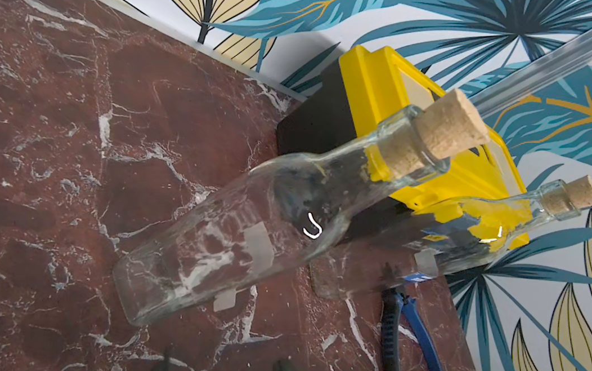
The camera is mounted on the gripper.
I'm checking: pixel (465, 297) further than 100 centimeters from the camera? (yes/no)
No

